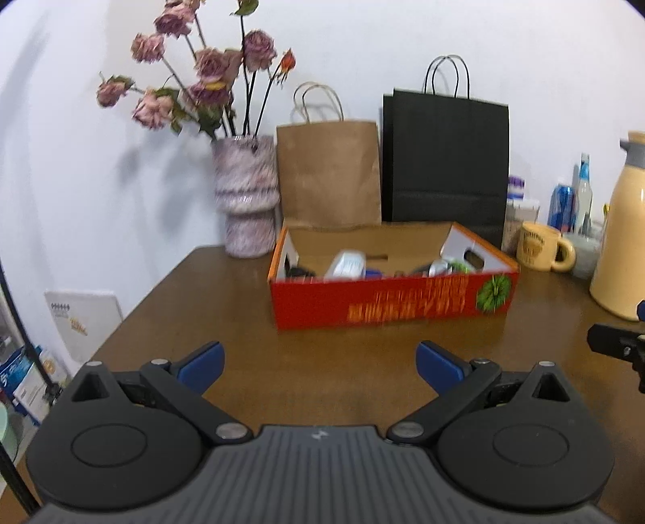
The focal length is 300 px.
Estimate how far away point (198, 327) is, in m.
0.372
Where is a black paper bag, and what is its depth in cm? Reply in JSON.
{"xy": [446, 157], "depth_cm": 51.4}
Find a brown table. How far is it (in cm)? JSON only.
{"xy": [250, 306], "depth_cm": 42.1}
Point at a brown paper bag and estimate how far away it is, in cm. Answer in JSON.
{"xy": [329, 173], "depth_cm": 57.9}
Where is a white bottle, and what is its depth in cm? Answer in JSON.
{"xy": [350, 264], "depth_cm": 38.3}
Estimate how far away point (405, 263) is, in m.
0.552
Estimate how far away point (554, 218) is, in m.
0.631
